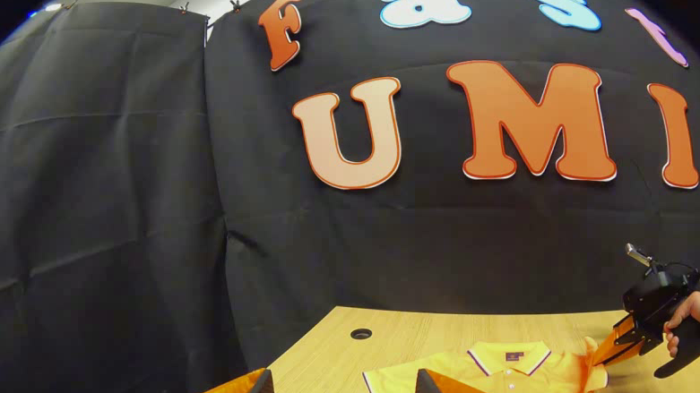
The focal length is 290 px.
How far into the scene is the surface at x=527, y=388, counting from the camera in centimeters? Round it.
Close to 31 centimetres.
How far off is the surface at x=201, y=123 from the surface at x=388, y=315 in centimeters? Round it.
The distance is about 86 centimetres.
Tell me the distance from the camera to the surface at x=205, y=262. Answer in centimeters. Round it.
Roughly 73 centimetres.
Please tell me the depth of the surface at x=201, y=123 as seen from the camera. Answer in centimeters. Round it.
80 centimetres.
